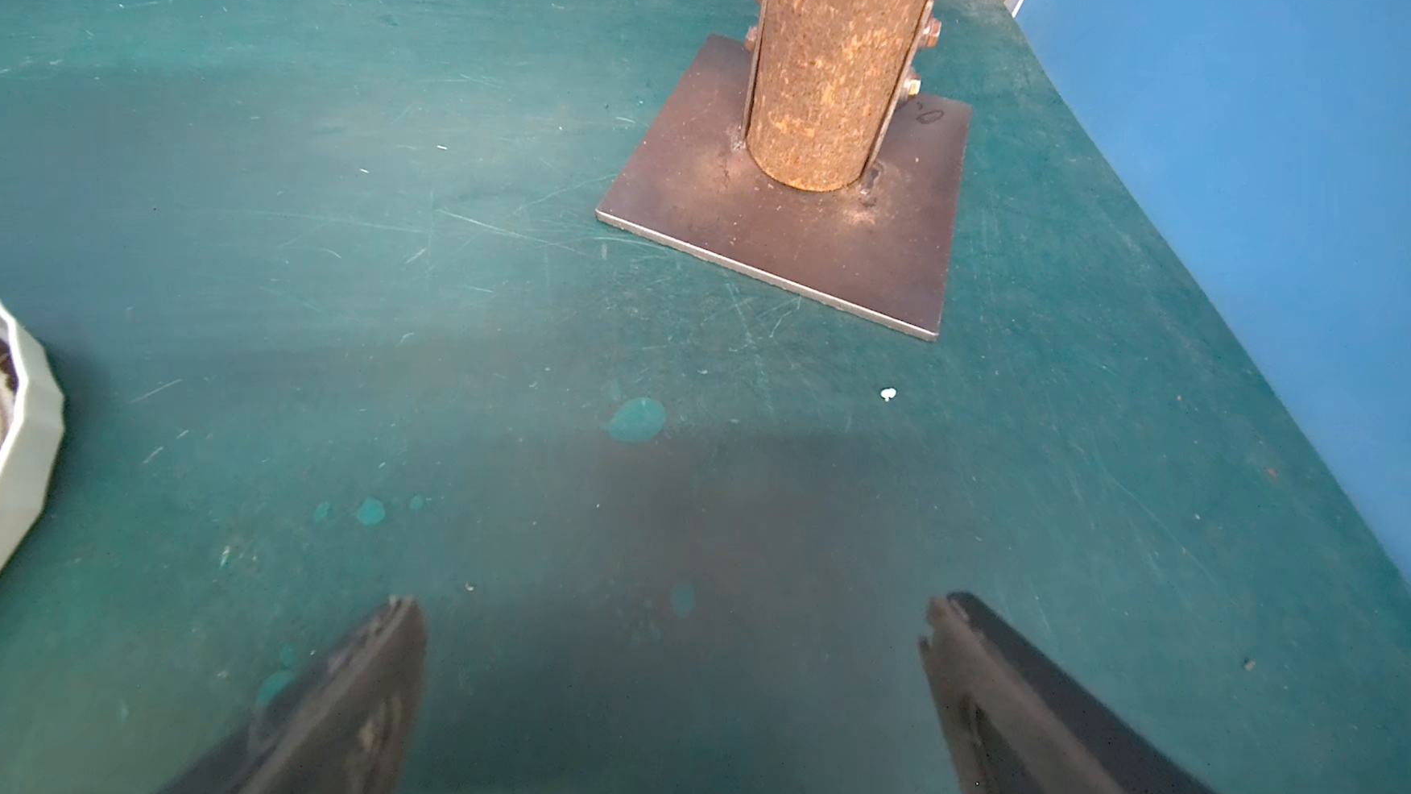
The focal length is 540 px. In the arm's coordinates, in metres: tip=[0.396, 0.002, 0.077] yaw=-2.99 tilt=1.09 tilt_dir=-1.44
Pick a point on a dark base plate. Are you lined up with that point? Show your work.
Dark base plate: at (854, 246)
Going straight down, the gripper lands at: (652, 682)
Gap right in the picture ≈ 0.087 m
Gap up in the picture ≈ 0.156 m
Picture right, in the arm's axes = (cos(yaw), sin(yaw)) = (cos(-2.99), sin(-2.99)) = (-0.989, -0.151)
Picture up, in the arm's axes = (-sin(yaw), cos(yaw)) = (0.151, -0.989)
Move = gap right × picture right + gap up × picture up = 0.087 × (-0.989, -0.151) + 0.156 × (0.151, -0.989) = (-0.062, -0.167) m
Goal = tip + move = (0.396, 0.002) + (-0.062, -0.167) = (0.334, -0.165) m
Distance to move = √((-0.062)² + (-0.167)²) = 0.178 m
Lined up (within 0.02 m)? 0.178 ≥ 0.02, so no
